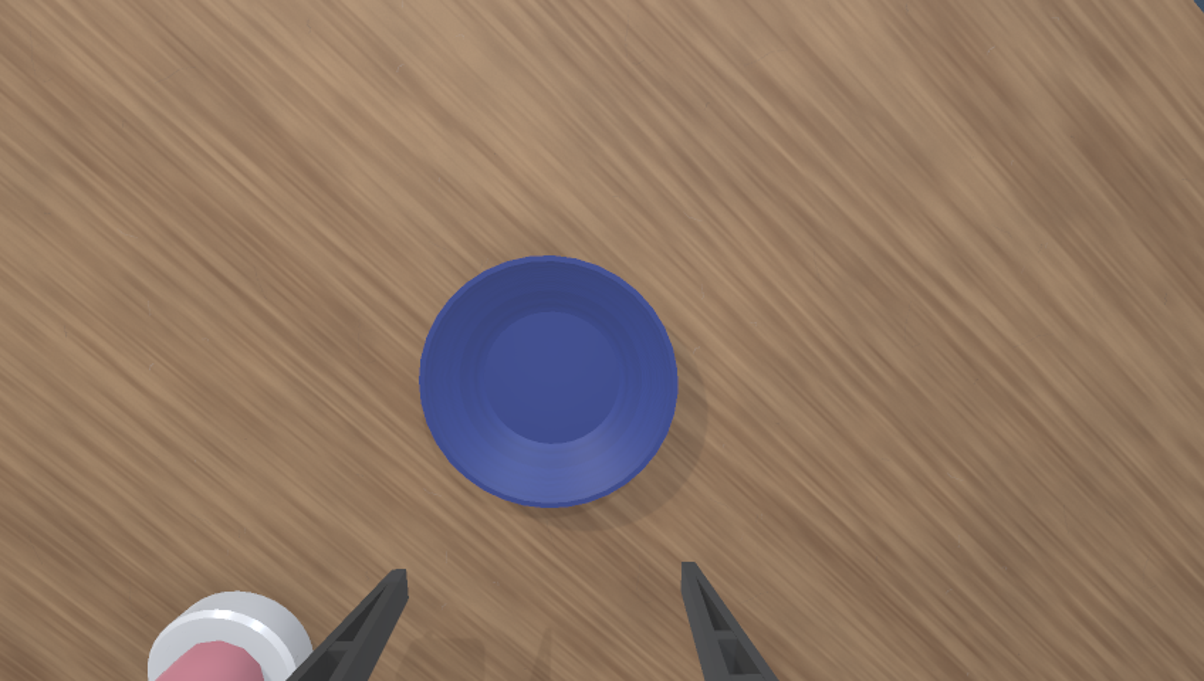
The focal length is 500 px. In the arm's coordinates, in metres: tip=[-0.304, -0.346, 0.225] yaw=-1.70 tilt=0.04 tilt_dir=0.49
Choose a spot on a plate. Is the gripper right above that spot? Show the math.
Plate: pixel (548, 382)
Where the gripper would land: (579, 386)
Error right in the picture ≈ -0.018 m
Error up in the picture ≈ 0.003 m
Picture right, in the arm's axes = (cos(yaw), sin(yaw)) = (cos(-1.70), sin(-1.70)) = (-0.129, -0.992)
Picture up, in the arm's axes = (-sin(yaw), cos(yaw)) = (0.992, -0.129)
Move = error right × picture right + error up × picture up = -0.018 × (-0.129, -0.992) + 0.003 × (0.992, -0.129) = (0.005, 0.017) m
Target = tip + move = (-0.304, -0.346) + (0.005, 0.017) = (-0.299, -0.329) m
Distance to move = √(0.005² + 0.017²) = 0.018 m
Lined up (within 0.02 m)? 0.018 < 0.02, so yes
